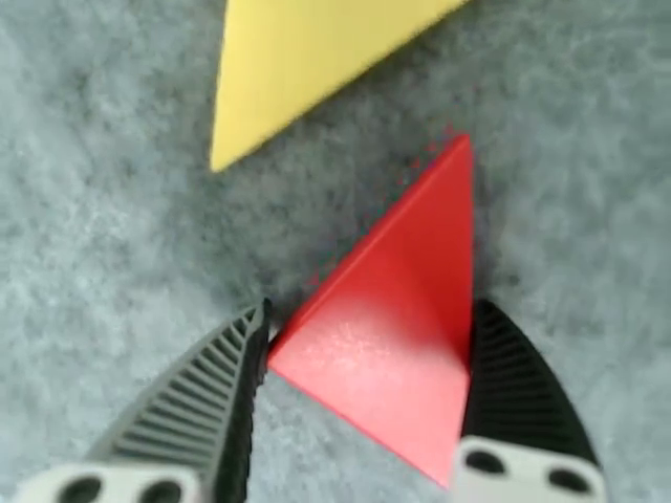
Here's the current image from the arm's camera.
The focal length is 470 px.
How far from the camera would you say the spot at pixel 434,349 is? [cm] Answer in JSON.

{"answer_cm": 11}

How far from the camera would you say the spot at pixel 511,349 is? [cm] Answer in JSON.

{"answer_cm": 10}

How far from the camera would you say the spot at pixel 33,277 is? [cm] Answer in JSON.

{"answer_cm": 13}

